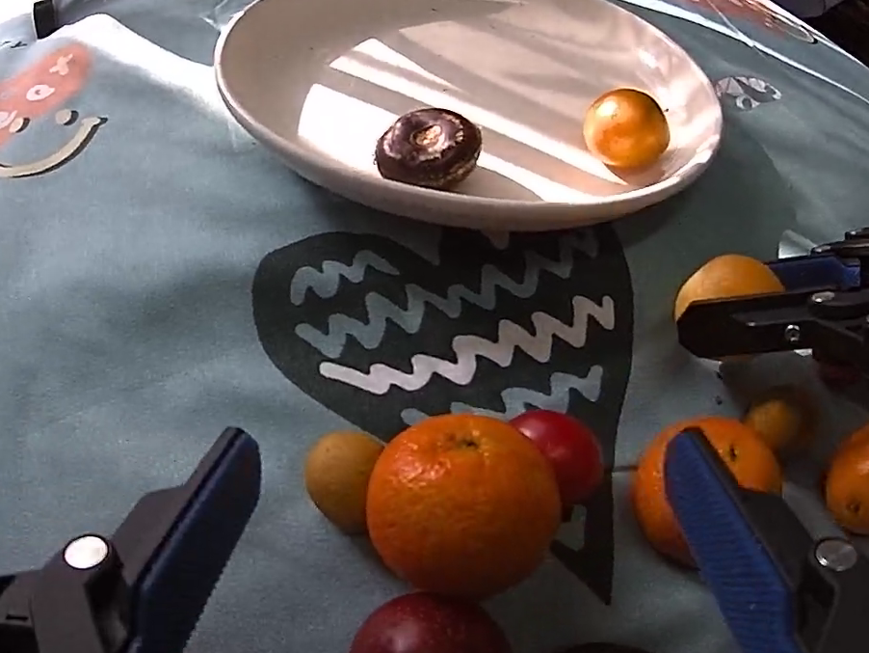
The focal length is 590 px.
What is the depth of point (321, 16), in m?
0.324
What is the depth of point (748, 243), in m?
0.252
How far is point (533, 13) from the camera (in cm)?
37.1
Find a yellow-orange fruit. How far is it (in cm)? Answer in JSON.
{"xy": [726, 283], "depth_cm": 18.2}
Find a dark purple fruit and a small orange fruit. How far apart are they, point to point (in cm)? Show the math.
Dark purple fruit: pixel (429, 149), depth ≈ 22.5 cm
Small orange fruit: pixel (624, 129), depth ≈ 24.9 cm
Gap across the image ≈ 8.6 cm
Depth gap = 24.9 - 22.5 = 2.4 cm
Total distance = √(gap across the image² + depth gap²) = √(8.6² + 2.4²) = 8.9 cm
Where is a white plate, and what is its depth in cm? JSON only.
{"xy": [267, 85], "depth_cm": 26.8}
